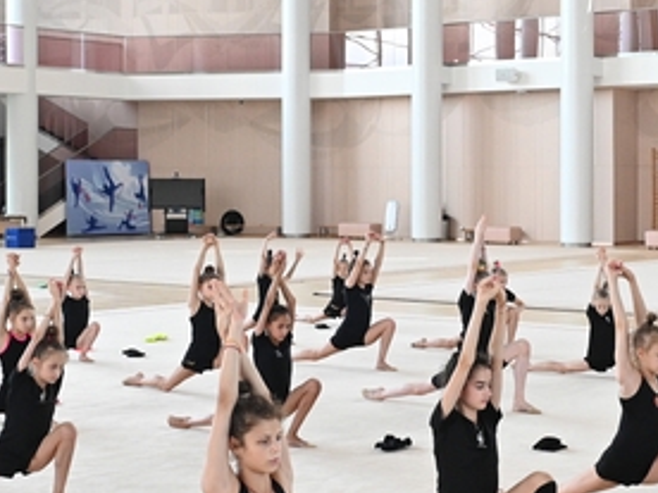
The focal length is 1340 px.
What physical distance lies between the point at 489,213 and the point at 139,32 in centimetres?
1269

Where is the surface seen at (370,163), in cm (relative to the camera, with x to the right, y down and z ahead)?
(122, -241, 3859)

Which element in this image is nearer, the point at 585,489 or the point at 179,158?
the point at 585,489

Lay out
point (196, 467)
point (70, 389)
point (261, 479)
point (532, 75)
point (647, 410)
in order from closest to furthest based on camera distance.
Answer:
point (261, 479) → point (647, 410) → point (196, 467) → point (70, 389) → point (532, 75)

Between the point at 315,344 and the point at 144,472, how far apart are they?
6.31 metres

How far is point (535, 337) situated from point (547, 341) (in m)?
0.47

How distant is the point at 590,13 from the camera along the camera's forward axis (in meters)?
32.5

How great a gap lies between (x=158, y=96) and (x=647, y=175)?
14301 millimetres

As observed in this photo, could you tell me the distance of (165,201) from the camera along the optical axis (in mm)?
39080

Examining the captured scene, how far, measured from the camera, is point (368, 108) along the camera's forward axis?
126 feet

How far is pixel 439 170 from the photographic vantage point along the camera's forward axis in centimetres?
3585

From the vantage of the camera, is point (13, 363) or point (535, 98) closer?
point (13, 363)

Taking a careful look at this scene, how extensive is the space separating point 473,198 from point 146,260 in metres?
11.8

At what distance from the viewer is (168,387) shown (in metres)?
11.4

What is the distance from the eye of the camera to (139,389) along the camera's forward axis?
11661 millimetres

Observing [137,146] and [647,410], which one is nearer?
[647,410]

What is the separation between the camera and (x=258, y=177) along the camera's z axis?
4056 cm

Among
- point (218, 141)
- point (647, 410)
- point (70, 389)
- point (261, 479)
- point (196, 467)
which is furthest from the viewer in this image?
point (218, 141)

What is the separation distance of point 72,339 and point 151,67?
28058 mm

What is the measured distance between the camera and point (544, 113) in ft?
116

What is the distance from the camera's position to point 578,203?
3286 centimetres

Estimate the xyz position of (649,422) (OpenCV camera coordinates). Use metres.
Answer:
(1.57, 0.86, 6.50)

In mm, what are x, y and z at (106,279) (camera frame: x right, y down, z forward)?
(-3819, 559, 23501)
